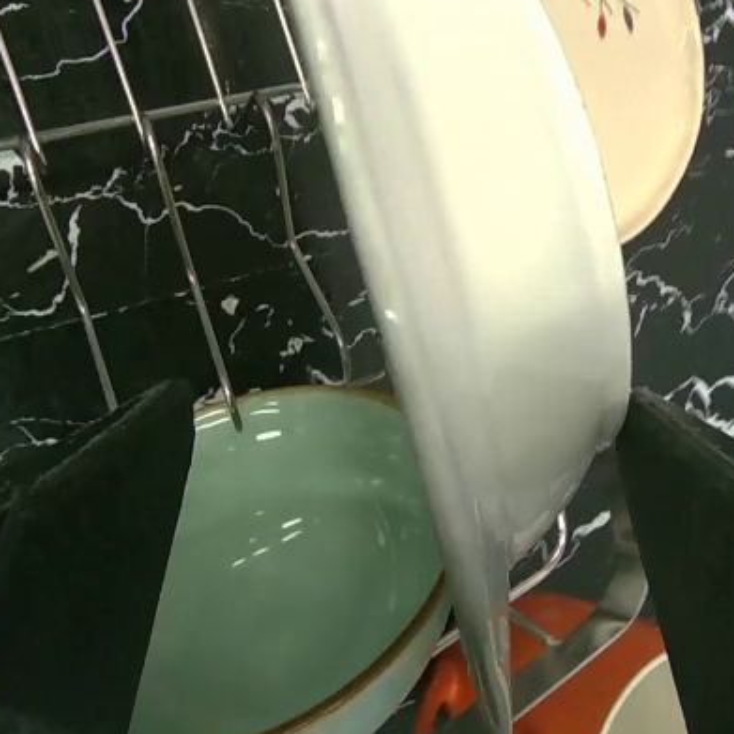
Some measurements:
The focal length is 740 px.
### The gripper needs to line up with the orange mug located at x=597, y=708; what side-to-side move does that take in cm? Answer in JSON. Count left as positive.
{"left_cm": -6.1}

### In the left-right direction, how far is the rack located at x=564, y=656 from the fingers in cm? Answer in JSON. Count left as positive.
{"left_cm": -4.7}

